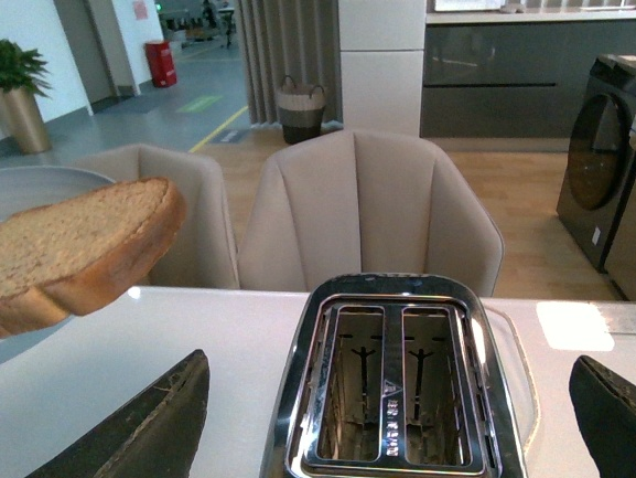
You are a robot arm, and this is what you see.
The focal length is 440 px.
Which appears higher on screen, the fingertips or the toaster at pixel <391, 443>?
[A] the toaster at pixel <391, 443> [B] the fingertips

B

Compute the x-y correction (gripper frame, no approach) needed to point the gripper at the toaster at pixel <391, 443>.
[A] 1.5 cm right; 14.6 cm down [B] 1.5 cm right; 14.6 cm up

A

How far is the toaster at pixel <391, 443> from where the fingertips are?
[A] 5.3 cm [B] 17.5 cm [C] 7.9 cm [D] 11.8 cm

B

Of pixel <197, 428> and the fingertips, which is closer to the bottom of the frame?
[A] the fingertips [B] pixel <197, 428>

B

